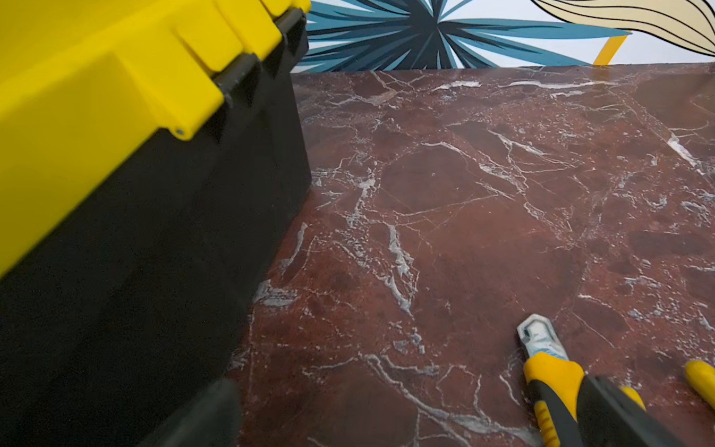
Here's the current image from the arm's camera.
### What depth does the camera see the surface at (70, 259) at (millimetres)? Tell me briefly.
101mm, roughly.

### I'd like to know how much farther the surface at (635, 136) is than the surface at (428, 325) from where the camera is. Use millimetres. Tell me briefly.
About 81mm.

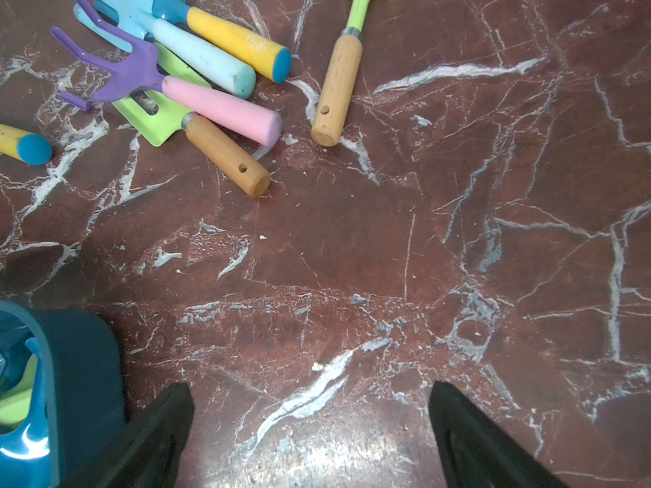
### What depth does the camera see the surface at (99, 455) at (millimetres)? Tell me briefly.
62mm, roughly.

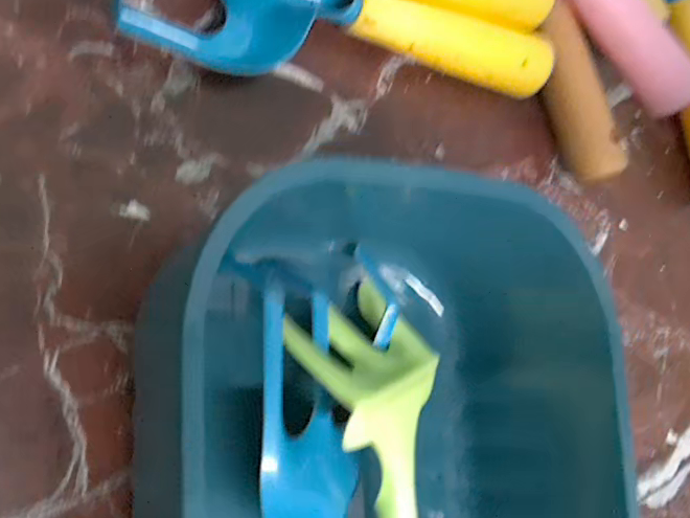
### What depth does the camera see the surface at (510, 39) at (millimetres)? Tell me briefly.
321mm, roughly.

